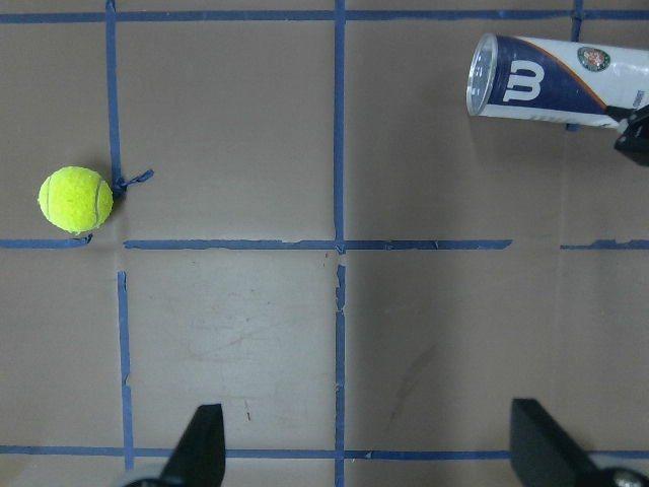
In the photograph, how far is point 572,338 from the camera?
0.518 metres

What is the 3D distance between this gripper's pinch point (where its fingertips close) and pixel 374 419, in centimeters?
39.6

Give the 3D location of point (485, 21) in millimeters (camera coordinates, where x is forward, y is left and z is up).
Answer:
(489, -164, 233)

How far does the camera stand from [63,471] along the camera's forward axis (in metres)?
0.541

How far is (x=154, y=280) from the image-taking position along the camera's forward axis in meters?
0.519

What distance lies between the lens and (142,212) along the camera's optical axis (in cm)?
51.2

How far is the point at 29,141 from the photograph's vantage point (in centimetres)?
50.7

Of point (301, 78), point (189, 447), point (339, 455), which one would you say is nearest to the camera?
point (189, 447)

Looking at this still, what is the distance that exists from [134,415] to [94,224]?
22.3 centimetres

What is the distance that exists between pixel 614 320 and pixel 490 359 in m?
0.141

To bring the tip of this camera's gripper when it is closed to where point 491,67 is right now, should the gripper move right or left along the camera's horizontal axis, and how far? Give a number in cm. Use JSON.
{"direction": "right", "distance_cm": 13.5}

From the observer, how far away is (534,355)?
0.520 m

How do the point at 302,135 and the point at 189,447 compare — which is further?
the point at 302,135

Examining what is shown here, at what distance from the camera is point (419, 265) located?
0.512m

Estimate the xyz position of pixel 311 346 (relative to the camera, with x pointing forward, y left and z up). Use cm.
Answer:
(52.3, 1.7, -11.2)

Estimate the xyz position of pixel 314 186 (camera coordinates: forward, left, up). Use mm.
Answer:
(506, 13, 64)

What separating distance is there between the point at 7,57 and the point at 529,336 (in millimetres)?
639

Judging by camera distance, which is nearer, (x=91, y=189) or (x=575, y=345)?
(x=91, y=189)

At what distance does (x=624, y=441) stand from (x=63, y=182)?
65.9 centimetres

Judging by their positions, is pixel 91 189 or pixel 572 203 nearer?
pixel 91 189

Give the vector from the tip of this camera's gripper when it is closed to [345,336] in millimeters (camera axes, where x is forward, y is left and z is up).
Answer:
(361, -8, -43)

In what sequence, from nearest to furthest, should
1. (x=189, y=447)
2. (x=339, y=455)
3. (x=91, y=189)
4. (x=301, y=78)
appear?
(x=189, y=447), (x=91, y=189), (x=301, y=78), (x=339, y=455)

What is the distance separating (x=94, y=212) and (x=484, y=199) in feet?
1.316

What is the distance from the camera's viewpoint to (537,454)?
0.126 metres

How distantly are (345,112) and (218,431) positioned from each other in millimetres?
413

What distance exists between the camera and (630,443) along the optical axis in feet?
1.732

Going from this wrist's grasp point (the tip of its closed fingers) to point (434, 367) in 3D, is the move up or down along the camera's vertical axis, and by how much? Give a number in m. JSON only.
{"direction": "down", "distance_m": 0.079}
